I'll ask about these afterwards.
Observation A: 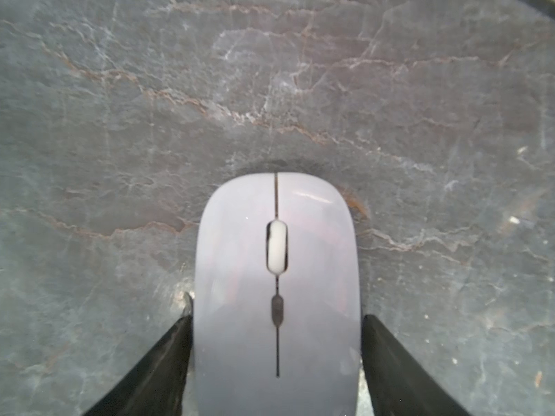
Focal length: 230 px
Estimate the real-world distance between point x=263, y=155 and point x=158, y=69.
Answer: About 55 mm.
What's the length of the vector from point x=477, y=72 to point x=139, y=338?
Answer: About 176 mm.
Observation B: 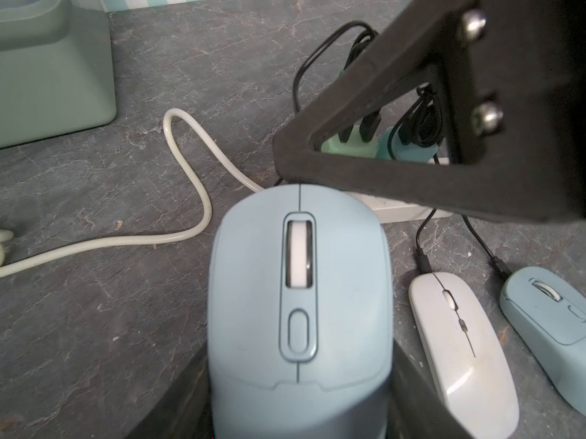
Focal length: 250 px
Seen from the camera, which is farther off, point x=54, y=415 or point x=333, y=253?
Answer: Point x=54, y=415.
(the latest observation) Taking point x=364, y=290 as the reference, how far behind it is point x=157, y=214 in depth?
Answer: About 159 mm.
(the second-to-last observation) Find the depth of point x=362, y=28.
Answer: About 94 mm.
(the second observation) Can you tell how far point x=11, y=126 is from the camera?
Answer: About 218 mm.
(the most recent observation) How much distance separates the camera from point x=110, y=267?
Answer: About 208 mm.
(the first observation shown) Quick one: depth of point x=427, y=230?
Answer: About 99 mm.
